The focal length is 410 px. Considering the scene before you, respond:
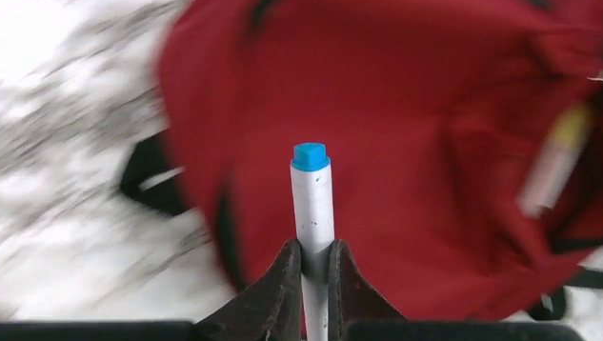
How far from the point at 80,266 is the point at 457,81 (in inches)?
10.77

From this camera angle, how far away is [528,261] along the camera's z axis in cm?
27.4

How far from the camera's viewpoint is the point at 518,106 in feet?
0.91

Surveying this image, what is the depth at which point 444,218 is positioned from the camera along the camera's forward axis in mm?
301

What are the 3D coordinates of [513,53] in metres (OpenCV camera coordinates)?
(0.137, -0.075, 0.258)

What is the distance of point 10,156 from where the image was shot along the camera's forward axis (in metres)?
0.26

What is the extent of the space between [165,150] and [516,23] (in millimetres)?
238

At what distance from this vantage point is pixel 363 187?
0.28 metres

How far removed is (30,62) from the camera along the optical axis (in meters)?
0.27

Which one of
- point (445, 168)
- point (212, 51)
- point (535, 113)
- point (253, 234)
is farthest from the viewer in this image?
point (445, 168)

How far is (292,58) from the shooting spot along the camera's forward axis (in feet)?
0.78

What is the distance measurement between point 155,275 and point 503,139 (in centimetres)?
25.8

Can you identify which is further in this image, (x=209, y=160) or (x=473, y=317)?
(x=473, y=317)

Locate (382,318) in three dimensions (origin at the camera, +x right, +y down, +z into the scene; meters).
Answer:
(0.016, 0.029, 0.077)

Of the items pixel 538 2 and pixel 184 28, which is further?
pixel 538 2

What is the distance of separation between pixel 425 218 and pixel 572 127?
0.14 m

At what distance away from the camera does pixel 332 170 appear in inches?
10.70
